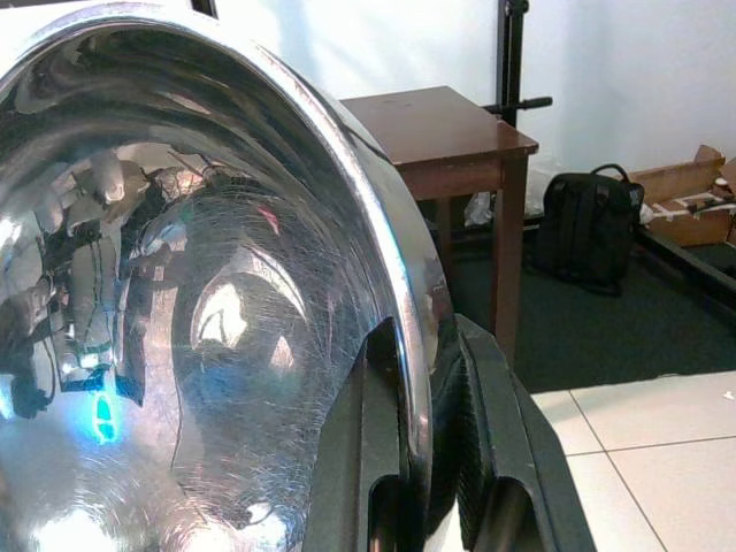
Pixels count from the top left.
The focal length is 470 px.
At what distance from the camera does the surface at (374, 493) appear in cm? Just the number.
6.3
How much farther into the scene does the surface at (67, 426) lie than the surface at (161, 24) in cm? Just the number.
7.3
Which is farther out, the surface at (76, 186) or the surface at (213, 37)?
surface at (76, 186)
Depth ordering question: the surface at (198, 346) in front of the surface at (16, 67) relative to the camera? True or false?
False.
